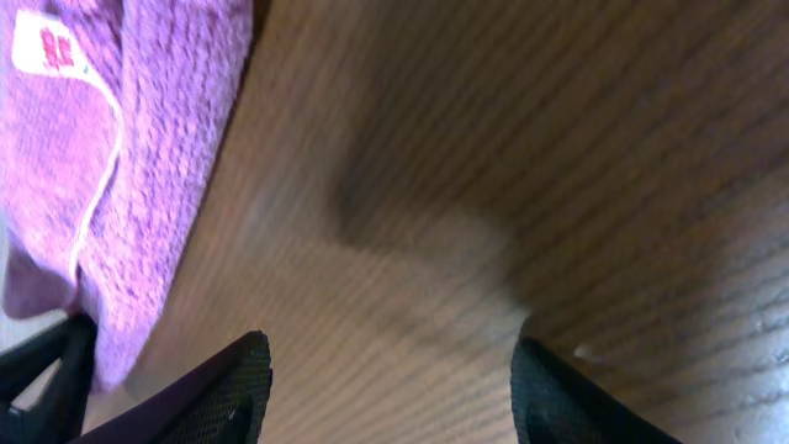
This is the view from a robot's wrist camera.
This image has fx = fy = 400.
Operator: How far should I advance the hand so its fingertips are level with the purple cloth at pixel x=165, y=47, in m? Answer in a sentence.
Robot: The purple cloth at pixel x=165, y=47 lies ahead of the gripper tips, along the gripper axis, by 0.042 metres.
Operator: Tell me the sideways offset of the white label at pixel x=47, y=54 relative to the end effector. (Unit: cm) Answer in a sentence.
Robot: To line the gripper up with the white label at pixel x=47, y=54, it needs to move 11.2 centimetres to the left.
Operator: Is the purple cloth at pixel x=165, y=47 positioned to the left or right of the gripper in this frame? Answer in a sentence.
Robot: The lateral correction needed for the purple cloth at pixel x=165, y=47 is to the left.
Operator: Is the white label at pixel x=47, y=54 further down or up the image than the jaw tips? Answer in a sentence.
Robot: In the image, the white label at pixel x=47, y=54 appears further up.
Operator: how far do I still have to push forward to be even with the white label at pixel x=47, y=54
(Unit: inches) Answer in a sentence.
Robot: The approach-axis offset between the TCP and the white label at pixel x=47, y=54 is 2.6 inches.
